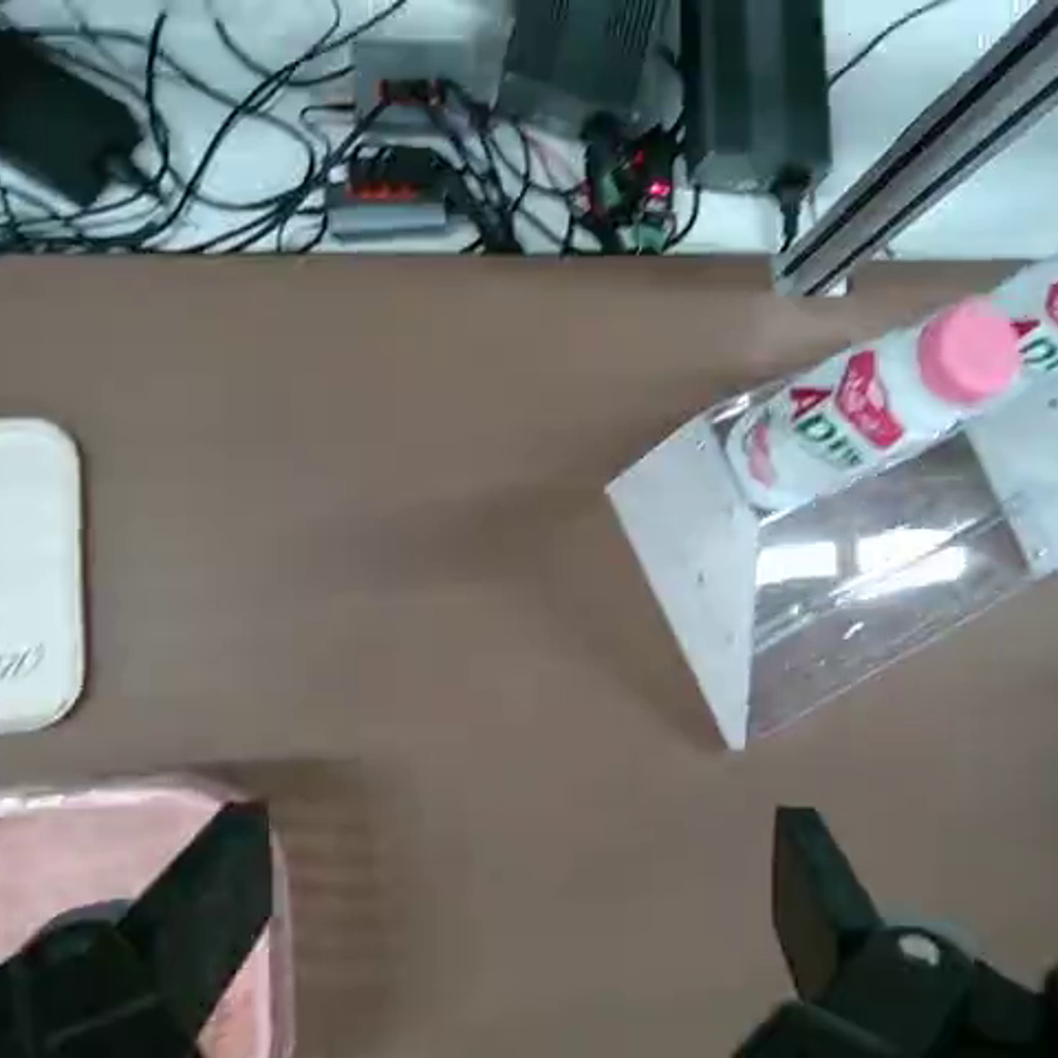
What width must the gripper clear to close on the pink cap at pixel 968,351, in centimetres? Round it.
4 centimeters.

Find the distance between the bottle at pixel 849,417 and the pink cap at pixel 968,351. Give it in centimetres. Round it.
7 centimeters.

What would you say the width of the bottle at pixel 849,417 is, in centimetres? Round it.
6 centimeters.

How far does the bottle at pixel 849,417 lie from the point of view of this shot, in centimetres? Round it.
40 centimeters.

